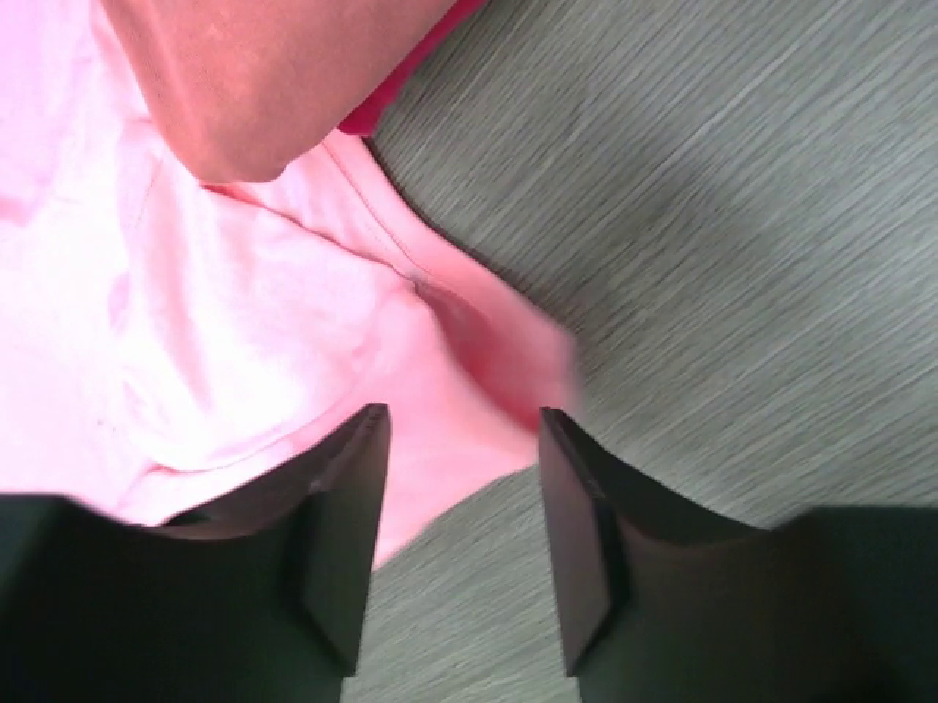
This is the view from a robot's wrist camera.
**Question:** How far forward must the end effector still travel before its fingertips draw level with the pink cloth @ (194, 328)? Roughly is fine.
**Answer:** 112 mm

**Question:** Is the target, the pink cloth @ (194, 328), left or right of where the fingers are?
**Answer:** Left

